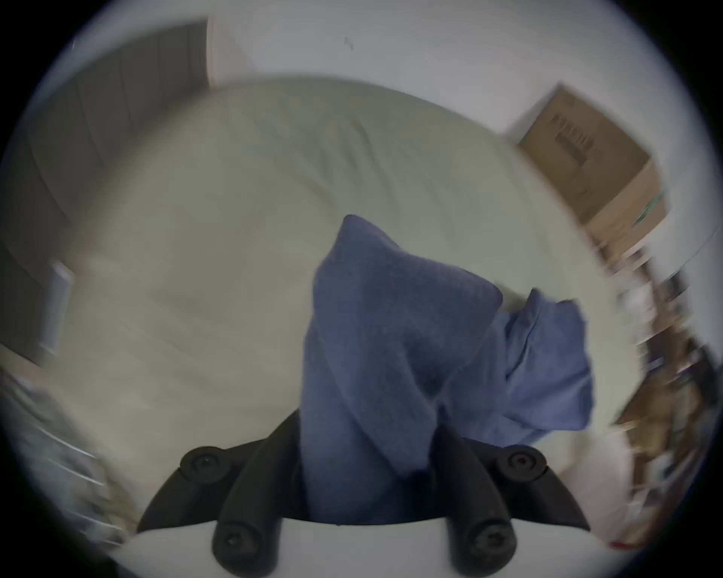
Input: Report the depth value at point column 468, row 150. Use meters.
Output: 0.423
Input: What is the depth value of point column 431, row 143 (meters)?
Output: 0.386
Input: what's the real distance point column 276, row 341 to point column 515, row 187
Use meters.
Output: 0.583
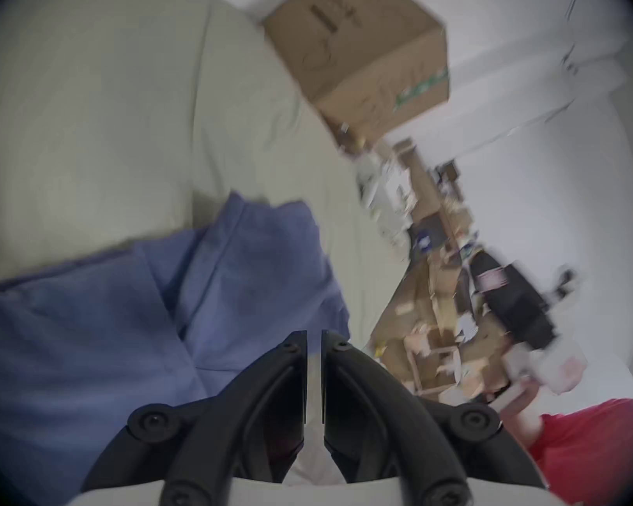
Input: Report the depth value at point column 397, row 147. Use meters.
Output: 2.482
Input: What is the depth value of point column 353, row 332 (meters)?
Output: 0.370
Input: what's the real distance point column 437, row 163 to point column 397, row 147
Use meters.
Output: 0.604
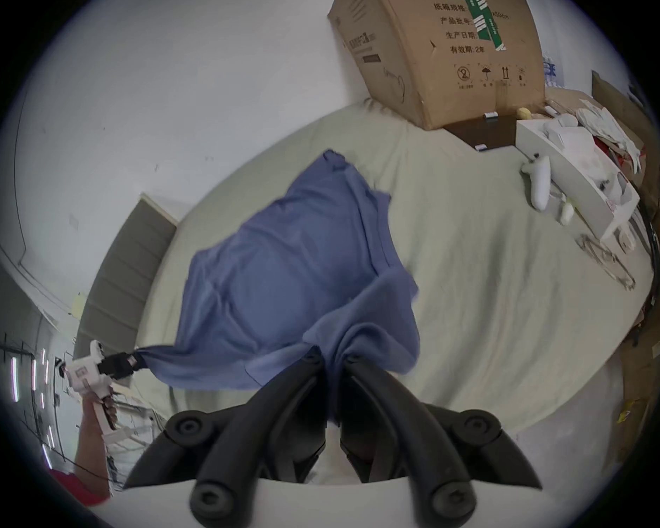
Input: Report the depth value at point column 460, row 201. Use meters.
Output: 0.273
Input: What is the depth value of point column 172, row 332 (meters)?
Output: 0.477
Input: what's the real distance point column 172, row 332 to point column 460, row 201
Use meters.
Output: 0.804
